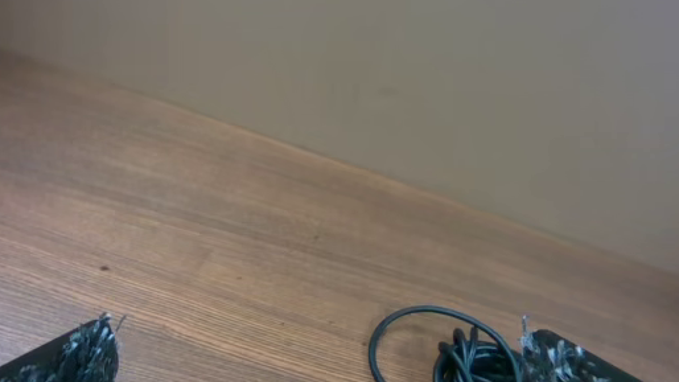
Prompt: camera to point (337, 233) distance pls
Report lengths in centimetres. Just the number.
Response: 46.7

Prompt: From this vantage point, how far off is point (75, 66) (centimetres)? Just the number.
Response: 60.3

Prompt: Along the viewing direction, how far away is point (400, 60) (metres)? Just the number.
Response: 0.568

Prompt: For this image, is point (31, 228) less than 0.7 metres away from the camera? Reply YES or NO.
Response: YES

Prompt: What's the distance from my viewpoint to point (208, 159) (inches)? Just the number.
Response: 20.2

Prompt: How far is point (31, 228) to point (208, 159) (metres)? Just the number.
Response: 0.214

